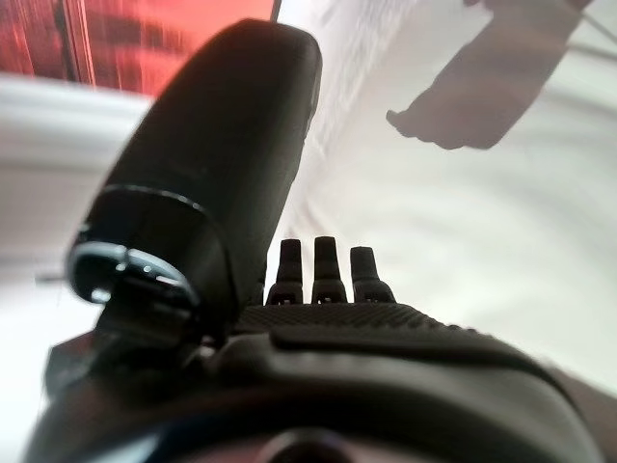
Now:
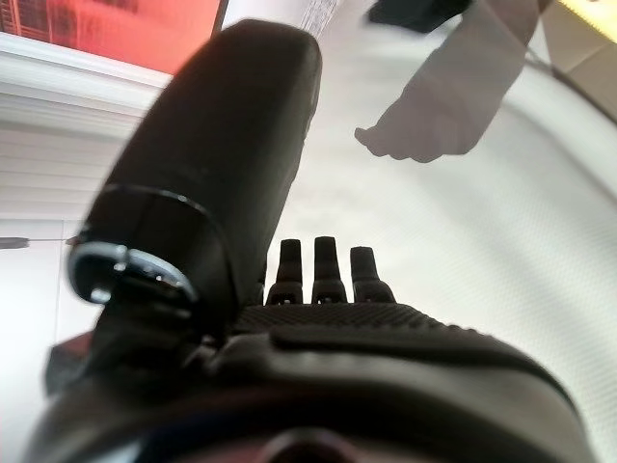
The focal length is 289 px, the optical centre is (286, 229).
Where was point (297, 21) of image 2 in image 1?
[341, 38]
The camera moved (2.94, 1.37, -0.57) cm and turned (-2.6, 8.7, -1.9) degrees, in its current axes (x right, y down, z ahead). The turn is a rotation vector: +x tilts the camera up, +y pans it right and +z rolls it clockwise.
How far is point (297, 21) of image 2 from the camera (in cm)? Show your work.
In image 1: (341, 38)
Lens distortion: small
Corrected for the turn = (341, 38) rotated by (2.6, -8.7, 1.9) degrees = (304, 24)
Disparity in x = 304 - 297 = 7 px, too small to triangulate
Depth by eye ≈ 133.5 cm
